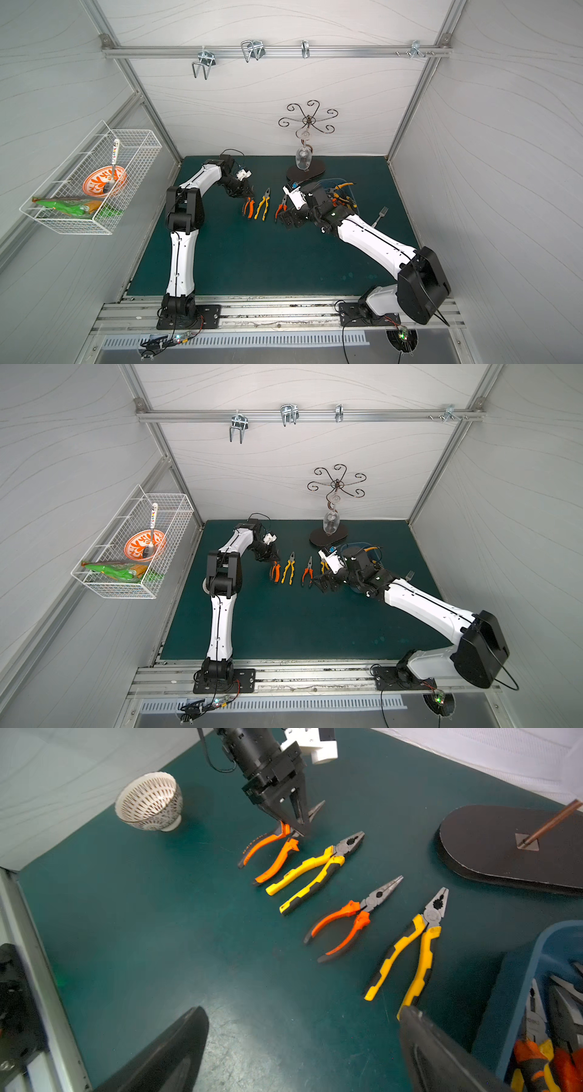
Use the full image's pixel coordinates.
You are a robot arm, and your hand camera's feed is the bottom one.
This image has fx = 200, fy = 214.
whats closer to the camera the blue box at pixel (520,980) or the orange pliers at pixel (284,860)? blue box
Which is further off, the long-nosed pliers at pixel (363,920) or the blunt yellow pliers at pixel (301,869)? blunt yellow pliers
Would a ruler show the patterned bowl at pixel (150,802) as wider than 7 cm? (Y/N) Y
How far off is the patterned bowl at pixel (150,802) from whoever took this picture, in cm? 41.7
